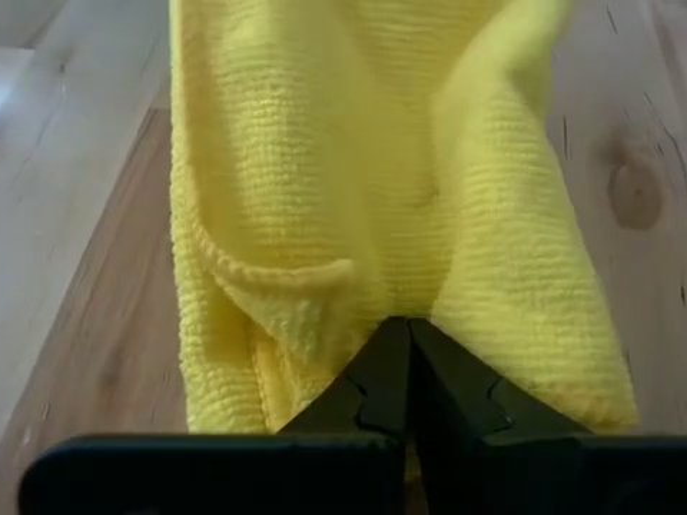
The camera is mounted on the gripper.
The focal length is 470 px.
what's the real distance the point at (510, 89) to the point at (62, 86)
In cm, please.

Approx. 11.6 centimeters

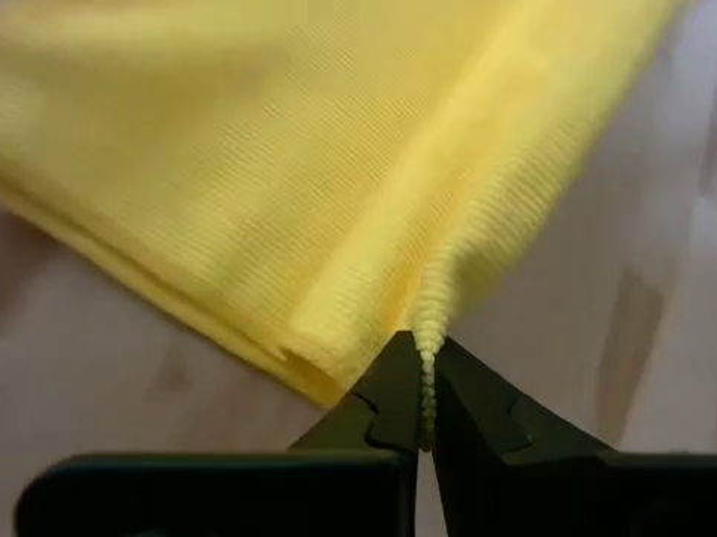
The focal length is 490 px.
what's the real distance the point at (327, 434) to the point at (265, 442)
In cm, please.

Approx. 8.6 centimeters

